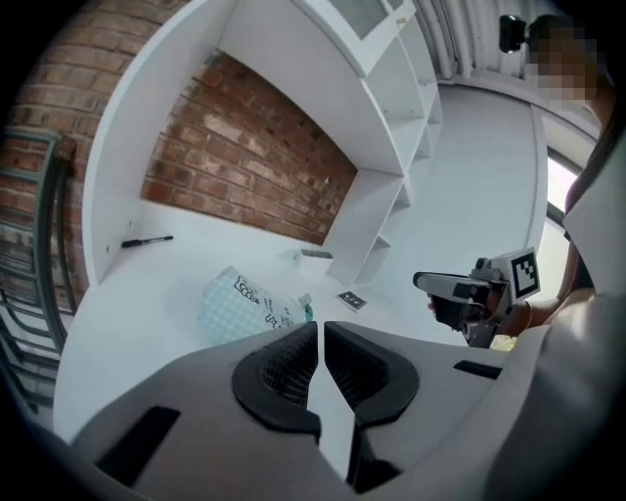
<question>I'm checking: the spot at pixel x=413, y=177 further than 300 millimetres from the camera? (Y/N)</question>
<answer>Y</answer>
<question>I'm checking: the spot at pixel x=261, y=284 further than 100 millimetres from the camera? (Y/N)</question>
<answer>Y</answer>
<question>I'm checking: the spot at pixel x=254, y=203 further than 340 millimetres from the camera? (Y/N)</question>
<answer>Y</answer>
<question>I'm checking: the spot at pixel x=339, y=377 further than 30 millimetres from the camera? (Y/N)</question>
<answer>Y</answer>
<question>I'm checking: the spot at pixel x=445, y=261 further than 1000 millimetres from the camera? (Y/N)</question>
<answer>N</answer>
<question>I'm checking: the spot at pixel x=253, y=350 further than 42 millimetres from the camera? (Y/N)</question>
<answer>Y</answer>
